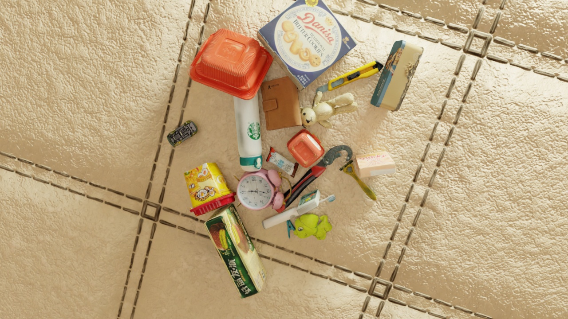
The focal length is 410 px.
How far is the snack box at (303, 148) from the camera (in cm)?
107.6
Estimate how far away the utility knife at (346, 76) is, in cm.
105.9
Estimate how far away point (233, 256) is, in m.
1.105
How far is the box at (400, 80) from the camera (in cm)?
101.0
